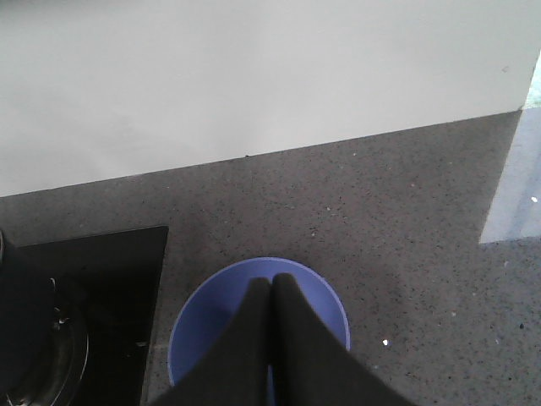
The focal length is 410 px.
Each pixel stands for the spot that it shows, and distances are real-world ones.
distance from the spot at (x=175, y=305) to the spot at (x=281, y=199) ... 18 cm
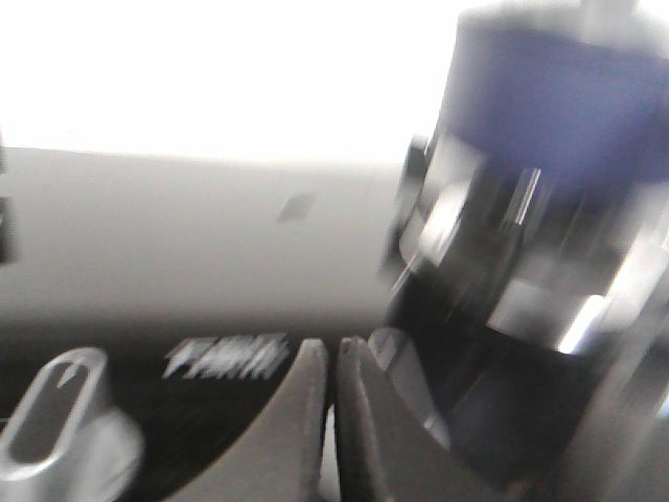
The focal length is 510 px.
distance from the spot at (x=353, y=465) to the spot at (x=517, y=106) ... 24 cm
